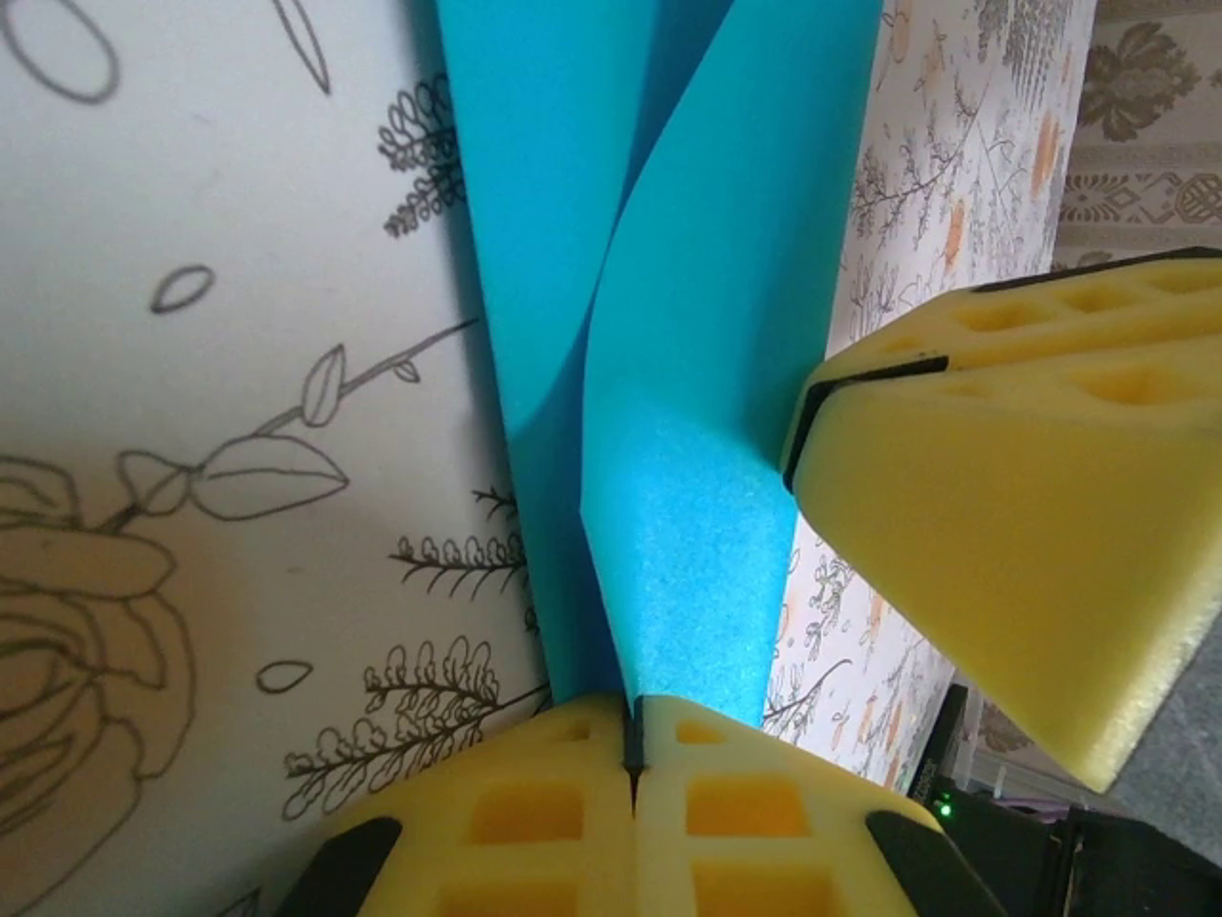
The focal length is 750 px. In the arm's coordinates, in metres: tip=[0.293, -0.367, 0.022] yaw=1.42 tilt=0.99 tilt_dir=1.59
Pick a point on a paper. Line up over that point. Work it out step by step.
Paper: pixel (707, 383)
Where the gripper would land: (584, 712)
Offset right in the picture ~ 0.014 m
Offset up in the picture ~ 0.043 m
Picture right, in the arm's axes = (cos(yaw), sin(yaw)) = (cos(1.42), sin(1.42)) = (0.150, 0.989)
Picture up, in the arm's axes = (-sin(yaw), cos(yaw)) = (-0.989, 0.150)
Move = offset right * picture right + offset up * picture up = 0.014 * (0.150, 0.989) + 0.043 * (-0.989, 0.150) = (-0.040, 0.020) m
Goal = tip + move = (0.293, -0.367) + (-0.040, 0.020) = (0.253, -0.347) m
Distance to move = sqrt((-0.040)**2 + 0.020**2) = 0.045 m
Lined up to begin with (within 0.02 m)? 0.045 >= 0.02, so no
